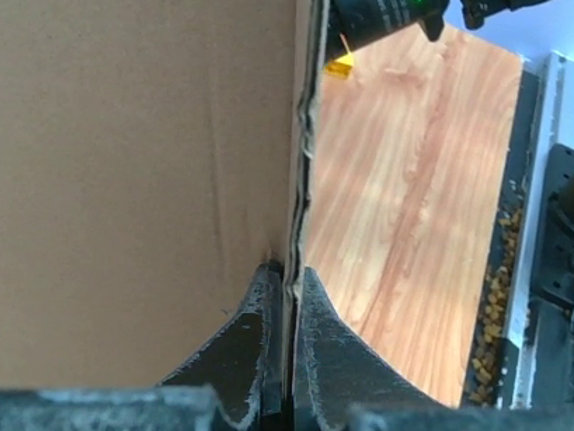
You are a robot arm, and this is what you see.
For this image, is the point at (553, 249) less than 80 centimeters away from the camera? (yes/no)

yes

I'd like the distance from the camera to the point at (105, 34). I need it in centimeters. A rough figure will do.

12

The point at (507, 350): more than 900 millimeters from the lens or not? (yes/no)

no

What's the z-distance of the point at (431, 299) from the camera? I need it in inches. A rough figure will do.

16

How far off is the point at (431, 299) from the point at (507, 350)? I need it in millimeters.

58

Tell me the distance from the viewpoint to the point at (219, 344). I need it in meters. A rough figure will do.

0.09

